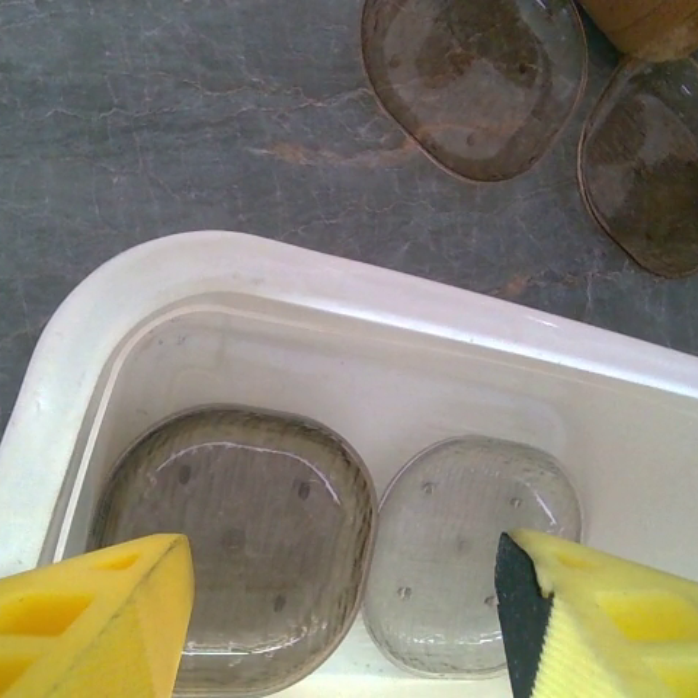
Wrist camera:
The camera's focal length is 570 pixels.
Can you see if the cream-white rectangular plastic bin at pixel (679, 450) is left of the fingertips? Write 1 for yes and 0 for no. -> 0
Is the brown plush toy less than 50cm away from the gripper tips or not? Write 1 for yes and 0 for no. -> 1
Moving forward 10cm along where it's aimed, does the hand stay short of the cream-white rectangular plastic bin? Write 1 for yes and 0 for no. -> 1
